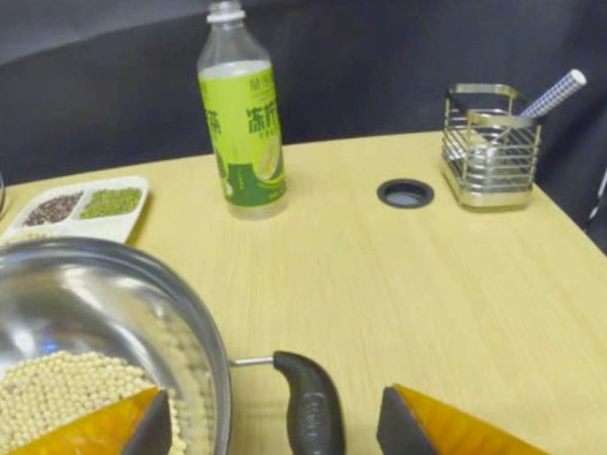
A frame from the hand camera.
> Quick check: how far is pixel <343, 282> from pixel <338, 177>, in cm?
17.5 cm
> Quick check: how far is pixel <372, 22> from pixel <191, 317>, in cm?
56.0 cm
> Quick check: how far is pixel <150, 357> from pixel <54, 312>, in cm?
8.4 cm
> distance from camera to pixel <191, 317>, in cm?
20.3 cm
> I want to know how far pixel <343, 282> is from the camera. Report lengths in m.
0.316 m
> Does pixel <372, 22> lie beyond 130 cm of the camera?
No
